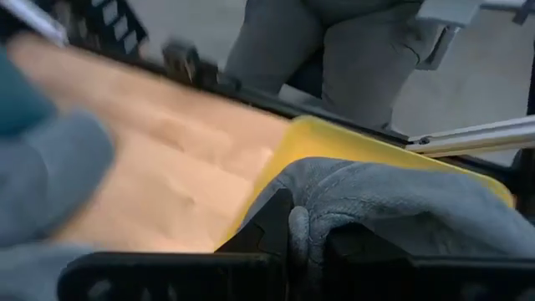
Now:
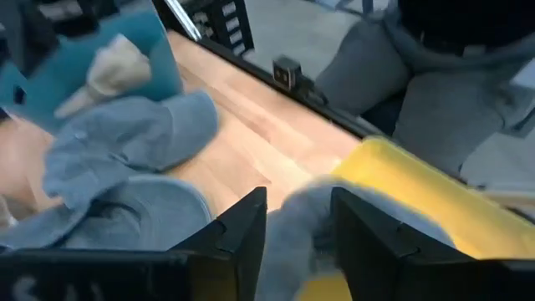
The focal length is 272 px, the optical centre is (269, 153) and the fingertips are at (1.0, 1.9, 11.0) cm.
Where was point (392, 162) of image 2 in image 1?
[326, 139]
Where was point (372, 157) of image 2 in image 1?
[305, 138]
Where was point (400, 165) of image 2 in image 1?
[335, 139]
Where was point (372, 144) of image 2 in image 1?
[301, 125]
